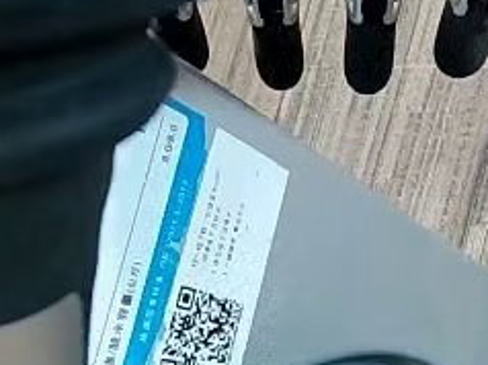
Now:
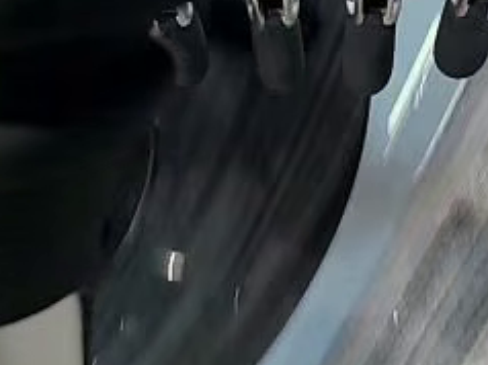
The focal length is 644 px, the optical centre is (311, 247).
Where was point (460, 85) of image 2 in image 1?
out of view
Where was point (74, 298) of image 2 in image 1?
on the gripper
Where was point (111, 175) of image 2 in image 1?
on the gripper
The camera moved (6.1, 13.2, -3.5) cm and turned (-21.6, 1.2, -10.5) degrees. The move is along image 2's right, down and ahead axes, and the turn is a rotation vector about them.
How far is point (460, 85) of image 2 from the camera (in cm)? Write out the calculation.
In image 1: out of view, so can't triangulate
Depth ≈ 58.7 cm
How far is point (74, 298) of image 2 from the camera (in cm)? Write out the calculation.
In image 1: it moves with the camera, so can't triangulate
Depth ≈ 7.6 cm
